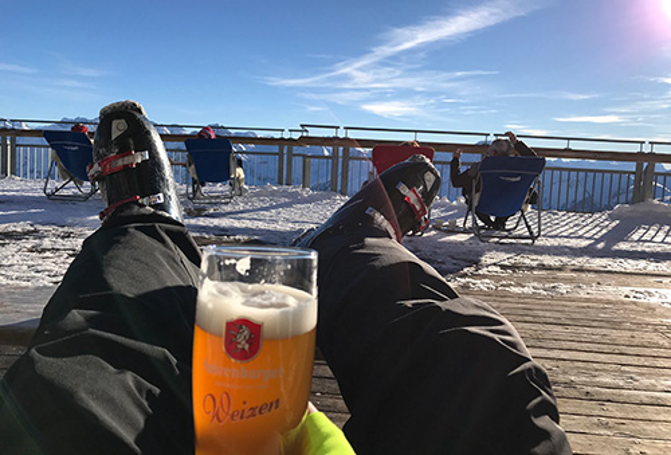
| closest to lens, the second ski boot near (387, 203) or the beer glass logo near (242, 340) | the beer glass logo |
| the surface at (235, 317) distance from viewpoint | 38 cm |
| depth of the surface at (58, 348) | 49 cm |
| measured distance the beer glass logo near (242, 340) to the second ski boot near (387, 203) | 72 cm |
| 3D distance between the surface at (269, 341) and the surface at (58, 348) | 21 cm |
